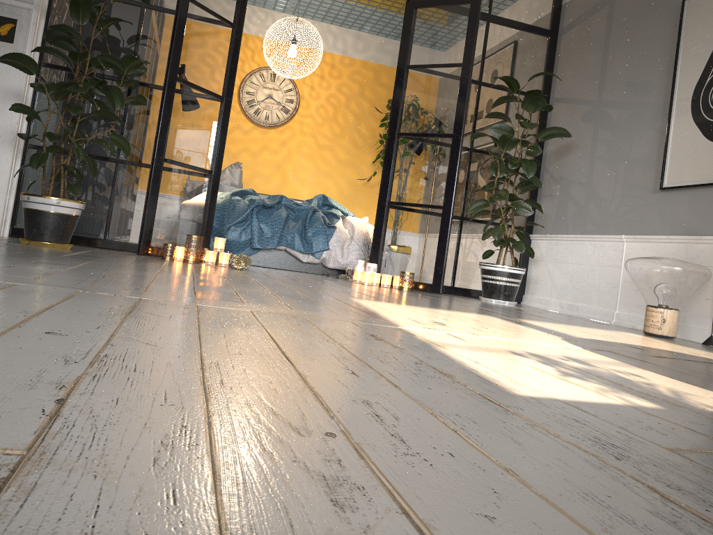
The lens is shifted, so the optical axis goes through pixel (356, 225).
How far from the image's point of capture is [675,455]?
836 millimetres

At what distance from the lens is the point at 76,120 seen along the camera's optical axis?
3807mm

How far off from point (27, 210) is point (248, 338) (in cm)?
284

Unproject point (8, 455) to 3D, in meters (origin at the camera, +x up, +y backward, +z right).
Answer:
(-0.19, -0.52, -0.29)

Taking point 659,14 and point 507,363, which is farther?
point 659,14

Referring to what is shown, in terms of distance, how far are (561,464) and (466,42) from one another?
4.37 m

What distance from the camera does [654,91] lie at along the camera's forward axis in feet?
13.4

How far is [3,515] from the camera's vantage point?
0.42m

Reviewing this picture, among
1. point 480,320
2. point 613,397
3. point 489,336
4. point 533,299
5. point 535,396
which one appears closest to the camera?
point 535,396

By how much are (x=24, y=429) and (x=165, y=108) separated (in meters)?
3.75

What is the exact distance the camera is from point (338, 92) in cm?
759

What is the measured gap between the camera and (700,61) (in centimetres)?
372

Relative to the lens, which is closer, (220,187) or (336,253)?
(336,253)

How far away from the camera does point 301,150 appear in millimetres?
7462

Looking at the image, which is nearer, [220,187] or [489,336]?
[489,336]

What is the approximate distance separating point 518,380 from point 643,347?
1505 mm

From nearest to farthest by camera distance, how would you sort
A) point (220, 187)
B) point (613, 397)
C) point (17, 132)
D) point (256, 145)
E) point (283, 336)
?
point (613, 397) → point (283, 336) → point (17, 132) → point (220, 187) → point (256, 145)

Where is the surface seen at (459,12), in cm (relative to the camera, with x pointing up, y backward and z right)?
(165, -478, 80)

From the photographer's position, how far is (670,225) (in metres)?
3.78

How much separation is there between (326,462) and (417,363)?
72 centimetres

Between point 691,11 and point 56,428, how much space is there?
14.2 ft

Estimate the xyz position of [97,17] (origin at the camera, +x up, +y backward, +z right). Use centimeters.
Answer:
(132, -391, -165)

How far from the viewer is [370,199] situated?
25.2 ft
